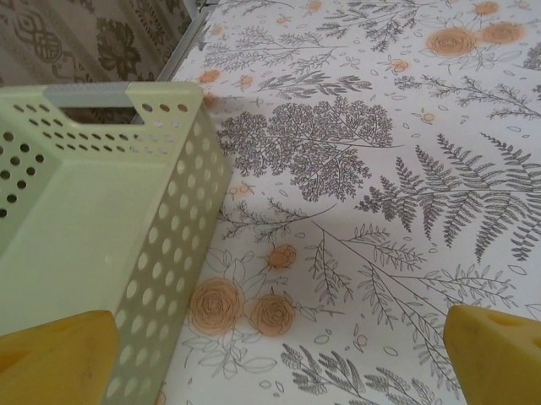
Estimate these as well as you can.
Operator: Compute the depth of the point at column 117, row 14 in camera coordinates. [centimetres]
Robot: Maybe 38.0 cm.
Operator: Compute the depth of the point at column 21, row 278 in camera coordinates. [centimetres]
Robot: Maybe 26.5 cm.
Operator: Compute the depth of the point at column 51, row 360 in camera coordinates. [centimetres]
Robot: Maybe 6.9 cm.
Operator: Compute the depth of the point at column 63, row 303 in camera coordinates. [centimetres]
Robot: Maybe 24.5 cm.
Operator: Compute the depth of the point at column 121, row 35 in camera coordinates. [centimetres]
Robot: Maybe 39.0 cm.
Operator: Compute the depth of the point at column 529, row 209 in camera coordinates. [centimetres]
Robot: Maybe 20.9 cm.
